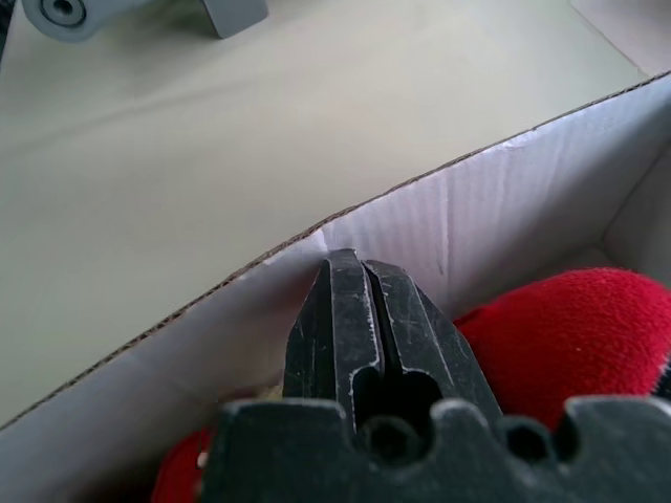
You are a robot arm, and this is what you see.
quick q: pixel (525, 165) farther from cam than pixel (653, 431)? (yes/no)
yes

depth of pixel (419, 375)
Measure in cm. Just the number.
6.1

Depth to pixel (596, 364), please. Measure in cm. Just the number.
7.0

How far into the scene is pixel (617, 428), counting from the camera? Measure in cm. Just the number.
5.4

How far off is pixel (409, 218) from whoever took this picture? Measure in cm. Just the number.
10.0

Give me the depth of pixel (507, 381). Measure in cm. Just the number.
7.8

How much distance lies between pixel (507, 381) and pixel (419, 375), point to point? Measure in cm. Just the number.
2.8

how far between pixel (617, 428) and pixel (525, 165)
Measure in cm. Just the number.
6.7

